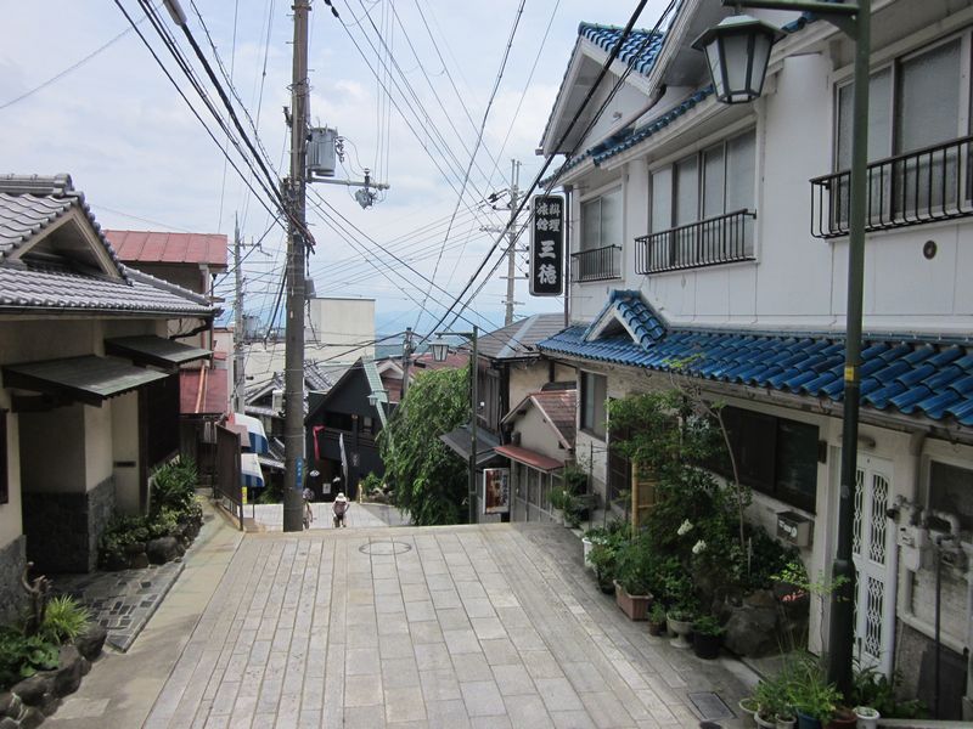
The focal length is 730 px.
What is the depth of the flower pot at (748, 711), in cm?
674.6
